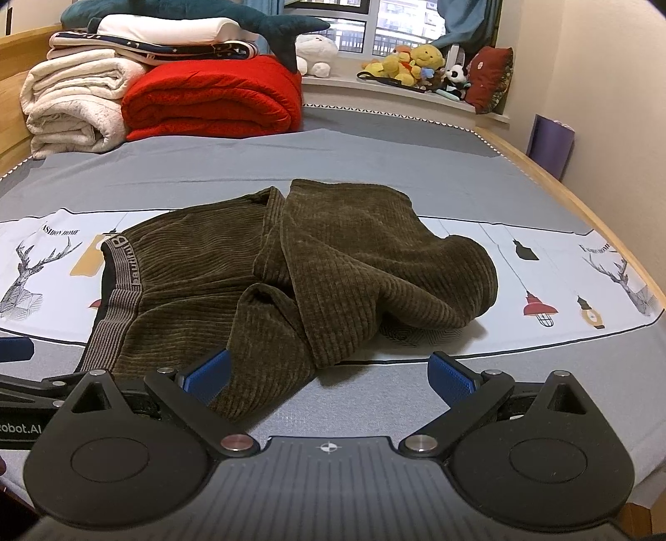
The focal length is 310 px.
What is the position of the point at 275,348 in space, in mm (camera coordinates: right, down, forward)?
(-48, 66, 292)

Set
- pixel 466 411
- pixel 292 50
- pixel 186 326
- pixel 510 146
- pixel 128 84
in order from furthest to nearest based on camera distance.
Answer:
1. pixel 510 146
2. pixel 292 50
3. pixel 128 84
4. pixel 186 326
5. pixel 466 411

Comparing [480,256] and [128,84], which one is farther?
[128,84]

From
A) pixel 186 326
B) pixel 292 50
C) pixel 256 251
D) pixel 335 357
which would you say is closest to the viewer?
pixel 335 357

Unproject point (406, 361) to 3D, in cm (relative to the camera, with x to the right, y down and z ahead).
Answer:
(8.6, 8.9, 32.0)

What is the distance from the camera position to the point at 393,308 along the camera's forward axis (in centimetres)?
27.9

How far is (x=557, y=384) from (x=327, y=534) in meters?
0.077

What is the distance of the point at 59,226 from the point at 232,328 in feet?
1.671

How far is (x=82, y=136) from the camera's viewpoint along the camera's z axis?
28.64 inches

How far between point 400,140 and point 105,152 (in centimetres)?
98.6

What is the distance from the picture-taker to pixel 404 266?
0.333m

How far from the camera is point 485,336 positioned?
0.354 meters

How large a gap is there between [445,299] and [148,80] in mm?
980

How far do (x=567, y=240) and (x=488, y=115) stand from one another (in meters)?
0.997

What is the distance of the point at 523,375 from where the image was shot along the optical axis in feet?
1.011

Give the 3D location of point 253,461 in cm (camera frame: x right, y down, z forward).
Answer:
(-1.4, 3.5, 5.1)

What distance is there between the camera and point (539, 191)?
31.58 inches

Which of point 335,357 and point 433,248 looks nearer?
point 335,357

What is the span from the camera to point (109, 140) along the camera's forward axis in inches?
28.88

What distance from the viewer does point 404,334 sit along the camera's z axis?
34.3 cm

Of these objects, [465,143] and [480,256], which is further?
[465,143]

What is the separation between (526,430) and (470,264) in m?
0.276

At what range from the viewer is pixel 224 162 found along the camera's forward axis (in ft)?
2.261
